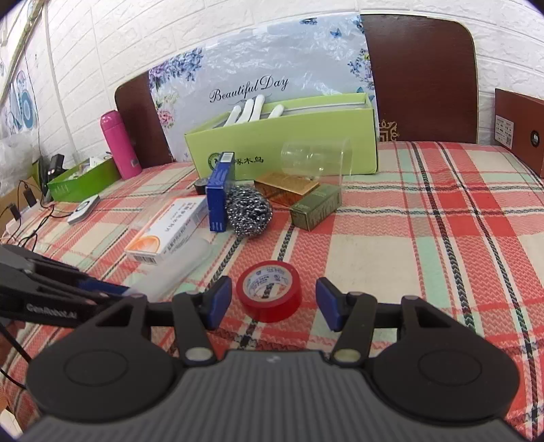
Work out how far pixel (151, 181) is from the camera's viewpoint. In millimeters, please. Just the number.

503

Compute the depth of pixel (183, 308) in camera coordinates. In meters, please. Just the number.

0.082

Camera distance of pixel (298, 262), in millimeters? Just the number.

216

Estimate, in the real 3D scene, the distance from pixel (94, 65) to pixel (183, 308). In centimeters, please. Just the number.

84.9

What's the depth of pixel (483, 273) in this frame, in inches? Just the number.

5.9

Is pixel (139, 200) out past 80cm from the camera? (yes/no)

No.

